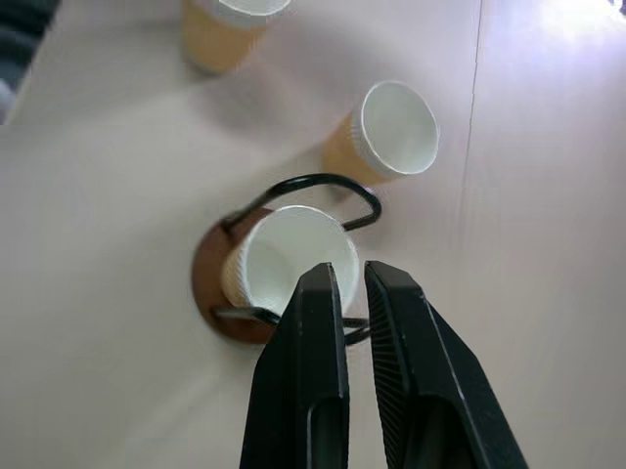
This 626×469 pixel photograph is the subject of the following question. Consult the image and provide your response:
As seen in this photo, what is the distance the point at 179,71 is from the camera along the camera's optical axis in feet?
1.002

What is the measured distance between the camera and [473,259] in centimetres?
43.3

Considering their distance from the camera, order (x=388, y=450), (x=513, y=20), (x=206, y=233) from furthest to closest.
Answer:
(x=513, y=20) > (x=206, y=233) > (x=388, y=450)

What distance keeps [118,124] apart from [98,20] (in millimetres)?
81

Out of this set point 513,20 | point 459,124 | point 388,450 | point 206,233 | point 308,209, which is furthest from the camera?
point 513,20

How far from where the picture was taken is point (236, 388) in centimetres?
28.1

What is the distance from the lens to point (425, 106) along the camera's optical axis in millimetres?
308

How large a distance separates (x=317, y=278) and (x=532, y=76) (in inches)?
24.27

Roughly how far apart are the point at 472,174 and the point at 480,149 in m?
0.039

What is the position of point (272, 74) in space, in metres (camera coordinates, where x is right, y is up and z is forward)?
(-0.032, 0.143, 0.344)

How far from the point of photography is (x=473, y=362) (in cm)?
6.6

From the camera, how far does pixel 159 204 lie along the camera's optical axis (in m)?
0.281

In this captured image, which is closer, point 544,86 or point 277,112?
point 277,112

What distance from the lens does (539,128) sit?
0.539m

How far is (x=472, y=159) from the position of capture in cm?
46.0

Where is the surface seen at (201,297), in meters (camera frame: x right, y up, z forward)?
(-0.076, -0.045, 0.276)

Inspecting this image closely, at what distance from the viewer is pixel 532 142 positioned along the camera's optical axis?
526mm

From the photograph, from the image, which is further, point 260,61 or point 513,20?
point 513,20

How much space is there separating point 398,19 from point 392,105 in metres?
0.196

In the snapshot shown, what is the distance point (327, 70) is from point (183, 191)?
0.189 meters

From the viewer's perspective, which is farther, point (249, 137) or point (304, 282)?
point (249, 137)

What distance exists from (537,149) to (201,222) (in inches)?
18.66

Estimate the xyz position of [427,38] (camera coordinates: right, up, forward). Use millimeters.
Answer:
(143, 235, 458)
